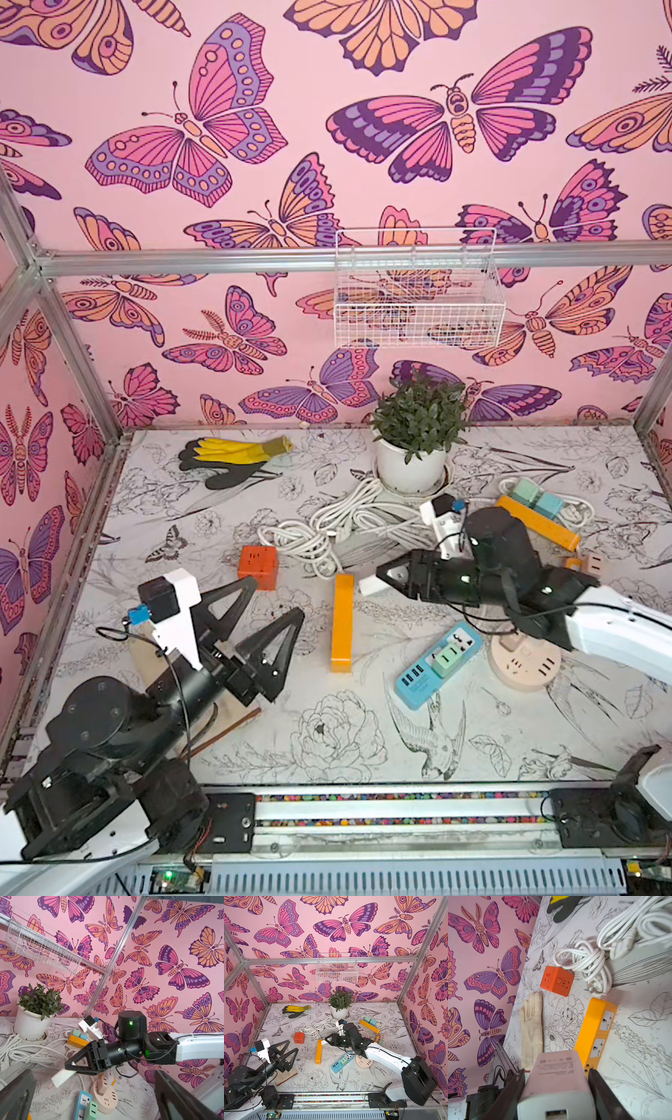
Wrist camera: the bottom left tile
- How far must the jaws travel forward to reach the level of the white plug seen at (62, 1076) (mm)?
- approximately 130 mm
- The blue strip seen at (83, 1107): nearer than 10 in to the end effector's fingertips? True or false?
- false
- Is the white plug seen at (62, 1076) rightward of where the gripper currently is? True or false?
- false
